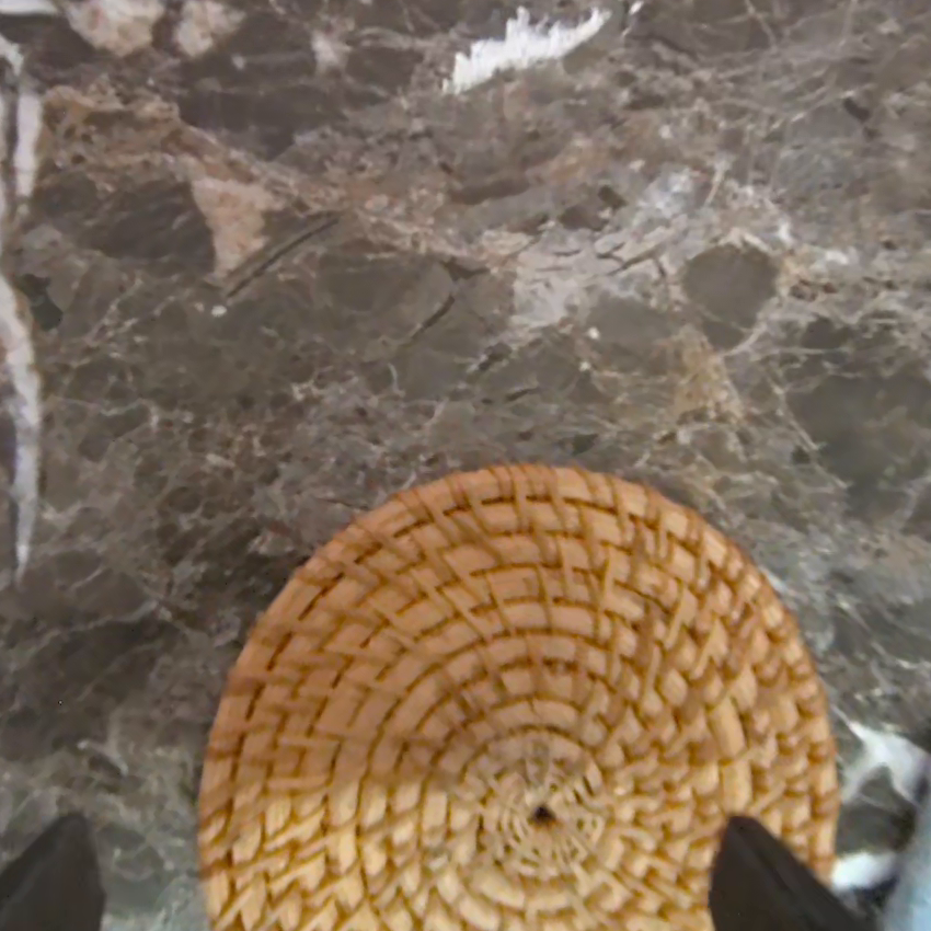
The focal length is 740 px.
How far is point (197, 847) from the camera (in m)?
0.119
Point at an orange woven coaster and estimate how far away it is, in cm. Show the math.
Location: (526, 682)
Opposite edges: (203, 781), (836, 781)
Size in the image = 836 - 203 = 633 px
Actual size ~ 10.4 cm
Distance = focal length * actual size / size in the image = 740 * 10.4 / 633 = 12.2 cm
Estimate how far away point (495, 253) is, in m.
0.123
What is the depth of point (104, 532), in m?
0.118
